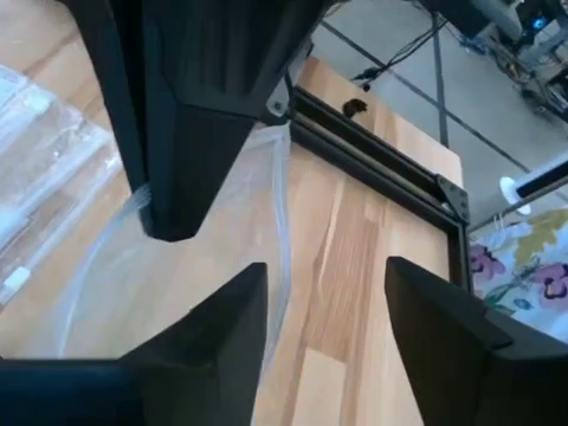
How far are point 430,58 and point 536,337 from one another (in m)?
3.33

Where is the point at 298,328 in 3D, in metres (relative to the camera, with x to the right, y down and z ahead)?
(0.013, 0.103, 0.344)

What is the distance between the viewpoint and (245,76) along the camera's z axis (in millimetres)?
96

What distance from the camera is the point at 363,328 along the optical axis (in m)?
0.38

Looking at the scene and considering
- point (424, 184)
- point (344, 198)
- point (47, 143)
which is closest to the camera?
point (47, 143)

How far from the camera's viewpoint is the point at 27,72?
1.087 ft

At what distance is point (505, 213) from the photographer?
1.58 m

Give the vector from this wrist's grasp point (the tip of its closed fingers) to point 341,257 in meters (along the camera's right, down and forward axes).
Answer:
(0.049, 0.029, 0.301)

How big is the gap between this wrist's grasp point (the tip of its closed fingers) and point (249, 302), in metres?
0.04

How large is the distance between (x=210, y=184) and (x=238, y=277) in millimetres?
27

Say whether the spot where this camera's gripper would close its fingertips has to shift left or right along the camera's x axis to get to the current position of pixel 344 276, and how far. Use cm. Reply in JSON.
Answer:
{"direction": "right", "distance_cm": 5.1}

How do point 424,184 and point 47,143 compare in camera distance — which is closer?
point 47,143

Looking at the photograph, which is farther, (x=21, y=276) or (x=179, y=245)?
(x=179, y=245)

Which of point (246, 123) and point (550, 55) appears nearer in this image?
point (246, 123)

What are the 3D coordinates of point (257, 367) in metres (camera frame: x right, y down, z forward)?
(-0.006, 0.035, 0.087)

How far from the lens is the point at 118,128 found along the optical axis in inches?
3.78

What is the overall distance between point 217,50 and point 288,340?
287 mm

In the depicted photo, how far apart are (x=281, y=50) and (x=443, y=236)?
1.567 feet

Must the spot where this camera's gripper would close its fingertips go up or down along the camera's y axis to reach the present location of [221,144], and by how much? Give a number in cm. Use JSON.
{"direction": "up", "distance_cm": 3.6}

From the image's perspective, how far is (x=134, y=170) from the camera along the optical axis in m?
0.10

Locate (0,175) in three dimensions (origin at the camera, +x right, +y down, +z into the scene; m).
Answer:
(-0.207, -0.027, 0.281)

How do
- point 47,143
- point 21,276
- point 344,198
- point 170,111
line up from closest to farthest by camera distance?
point 170,111 < point 21,276 < point 47,143 < point 344,198

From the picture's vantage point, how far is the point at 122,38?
0.09m

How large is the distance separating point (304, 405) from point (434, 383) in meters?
0.27

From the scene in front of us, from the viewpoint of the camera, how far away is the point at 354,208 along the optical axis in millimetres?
456

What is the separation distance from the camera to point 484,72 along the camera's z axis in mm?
3394

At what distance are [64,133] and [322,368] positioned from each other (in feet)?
0.97
